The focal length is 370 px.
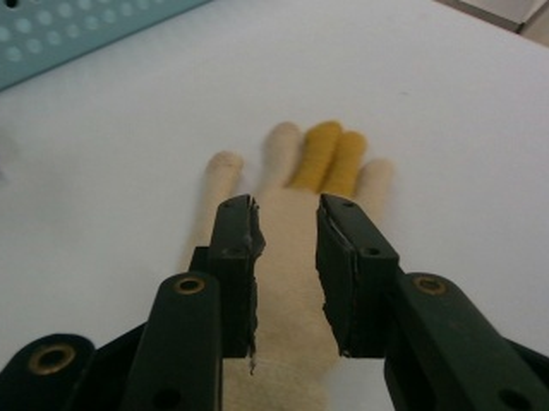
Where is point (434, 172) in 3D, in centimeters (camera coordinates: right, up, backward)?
(9.9, 2.1, -23.6)

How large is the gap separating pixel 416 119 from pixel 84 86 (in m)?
0.238

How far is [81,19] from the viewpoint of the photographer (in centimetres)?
26.6

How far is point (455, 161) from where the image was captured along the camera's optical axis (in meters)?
0.241

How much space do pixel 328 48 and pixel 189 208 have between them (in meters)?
0.182

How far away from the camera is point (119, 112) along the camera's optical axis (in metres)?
0.252

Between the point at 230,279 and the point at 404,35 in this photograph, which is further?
the point at 404,35

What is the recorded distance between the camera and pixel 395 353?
0.076 m

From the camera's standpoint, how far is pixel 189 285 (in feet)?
0.242

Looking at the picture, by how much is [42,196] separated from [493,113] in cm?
30.1

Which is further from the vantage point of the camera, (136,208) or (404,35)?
(404,35)

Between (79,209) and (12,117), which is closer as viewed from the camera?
(79,209)

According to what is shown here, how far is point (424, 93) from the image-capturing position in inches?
10.95

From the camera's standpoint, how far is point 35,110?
0.821 ft

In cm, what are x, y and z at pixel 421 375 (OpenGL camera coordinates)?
(2.6, -3.0, -6.7)

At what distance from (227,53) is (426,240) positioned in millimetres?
203

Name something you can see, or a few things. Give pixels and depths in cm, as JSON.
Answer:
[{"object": "light blue basket", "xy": [19, 33], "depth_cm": 24.4}]

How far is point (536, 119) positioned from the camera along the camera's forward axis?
10.56 inches
